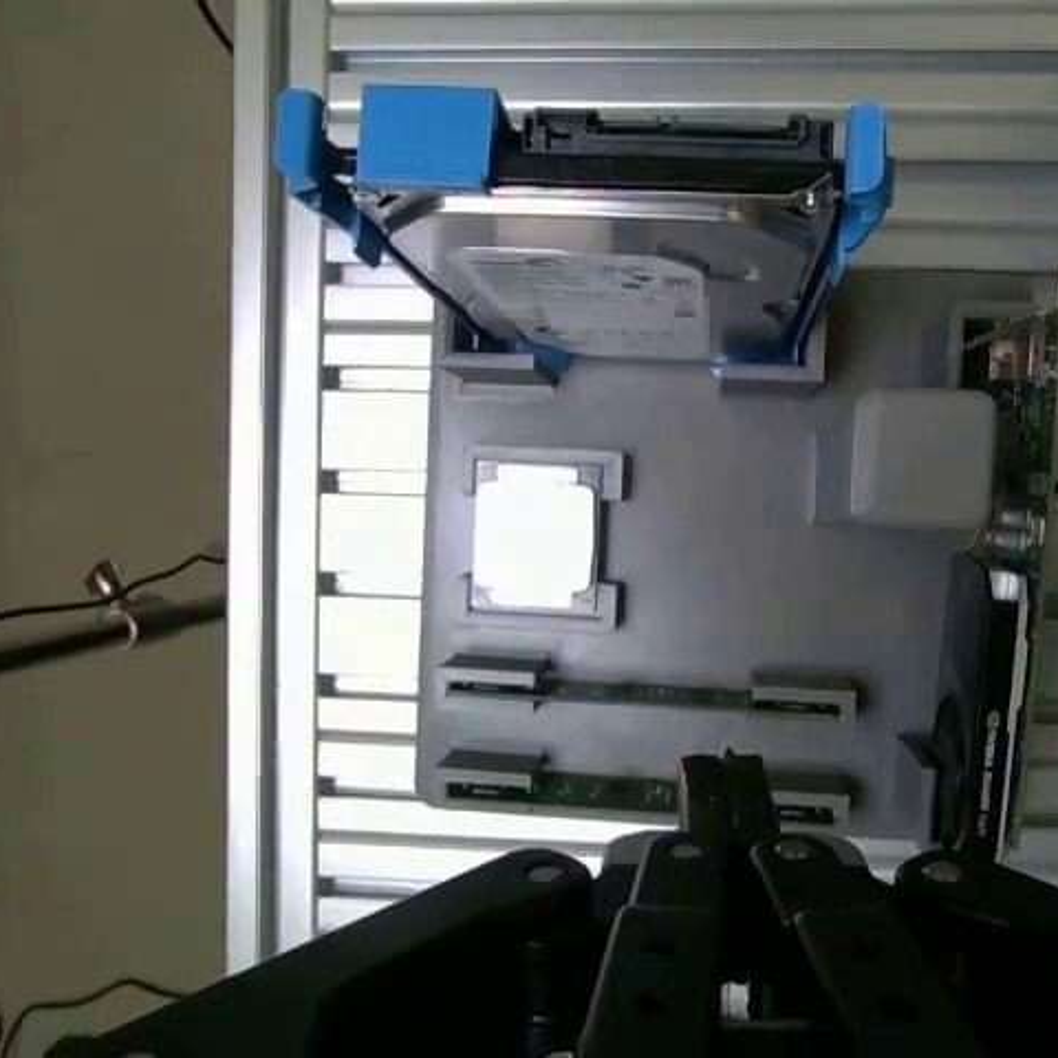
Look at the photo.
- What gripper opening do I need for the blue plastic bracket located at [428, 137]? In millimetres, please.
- Roughly 27mm
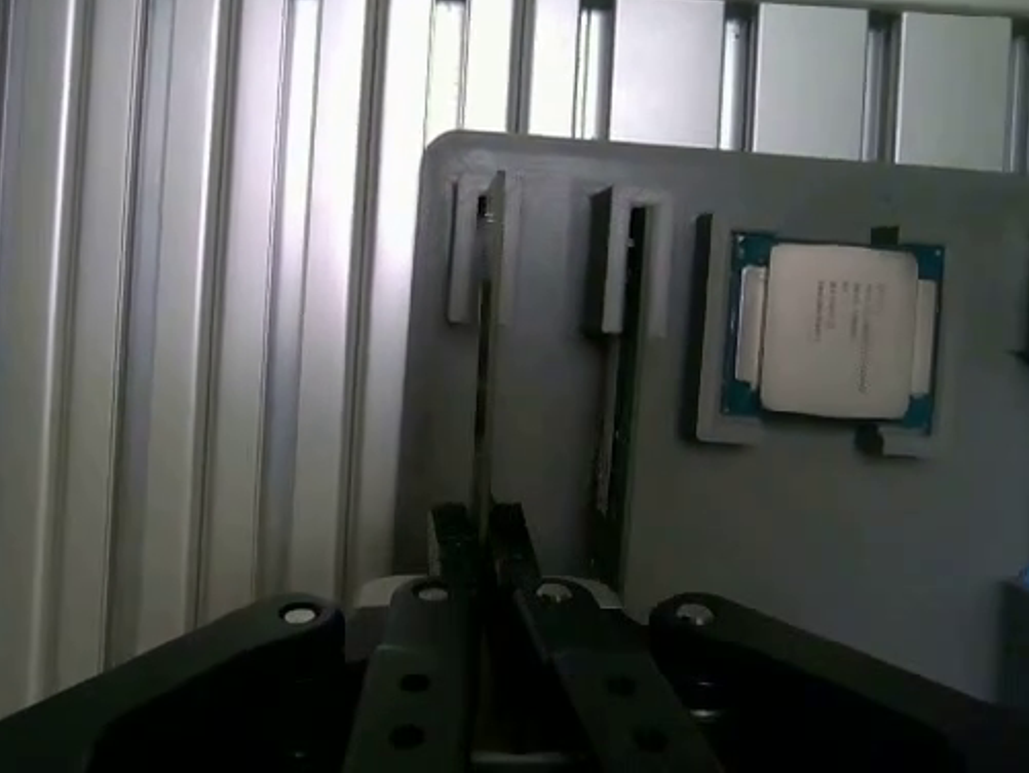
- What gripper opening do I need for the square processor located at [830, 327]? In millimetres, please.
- Roughly 52mm
